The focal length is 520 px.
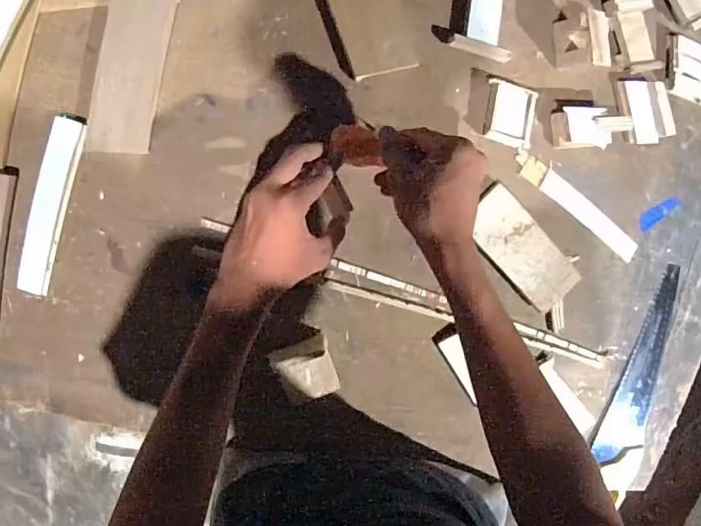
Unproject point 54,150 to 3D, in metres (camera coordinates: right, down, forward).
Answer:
(-0.308, -0.131, 0.481)

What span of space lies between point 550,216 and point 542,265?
60 millimetres

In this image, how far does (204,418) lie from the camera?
15.56 inches

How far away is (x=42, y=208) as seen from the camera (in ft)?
1.61

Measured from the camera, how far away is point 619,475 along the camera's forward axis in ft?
2.07

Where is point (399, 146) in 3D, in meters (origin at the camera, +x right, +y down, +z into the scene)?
(0.041, -0.099, 0.434)

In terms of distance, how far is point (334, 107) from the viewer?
532 mm

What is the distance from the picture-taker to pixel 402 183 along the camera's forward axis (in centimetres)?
42.8

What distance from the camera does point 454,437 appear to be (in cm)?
60.4

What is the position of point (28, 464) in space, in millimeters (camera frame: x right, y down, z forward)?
(-930, 538, 1206)

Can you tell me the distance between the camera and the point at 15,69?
0.46 meters

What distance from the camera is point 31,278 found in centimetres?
50.1

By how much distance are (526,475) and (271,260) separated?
0.27m

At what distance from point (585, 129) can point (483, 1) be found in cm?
18.1

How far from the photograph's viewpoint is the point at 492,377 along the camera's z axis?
379mm

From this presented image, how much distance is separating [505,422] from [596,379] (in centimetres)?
32.0
